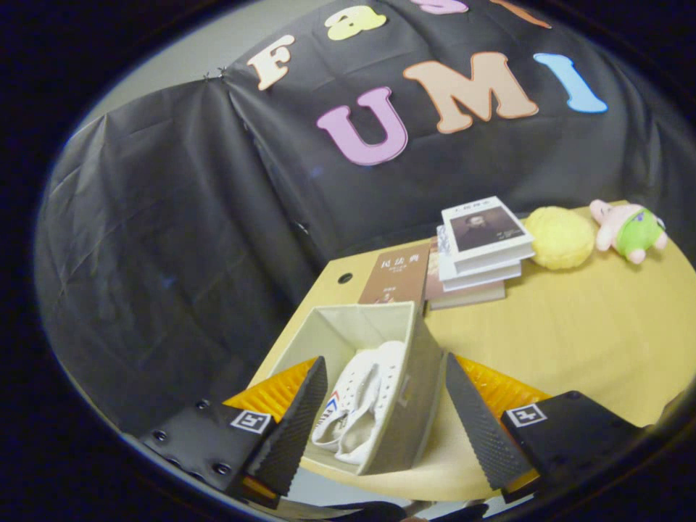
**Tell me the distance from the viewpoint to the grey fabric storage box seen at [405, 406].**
~21.3 cm

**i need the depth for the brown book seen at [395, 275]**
~61.2 cm

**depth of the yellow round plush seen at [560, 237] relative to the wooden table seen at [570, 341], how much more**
~9.2 cm

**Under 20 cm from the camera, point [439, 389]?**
No

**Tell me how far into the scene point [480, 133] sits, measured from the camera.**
~58.2 cm

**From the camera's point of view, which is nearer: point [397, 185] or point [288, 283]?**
Point [397, 185]

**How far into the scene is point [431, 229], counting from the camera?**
~90.3 cm

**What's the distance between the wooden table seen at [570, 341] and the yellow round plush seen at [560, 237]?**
~24.1 cm

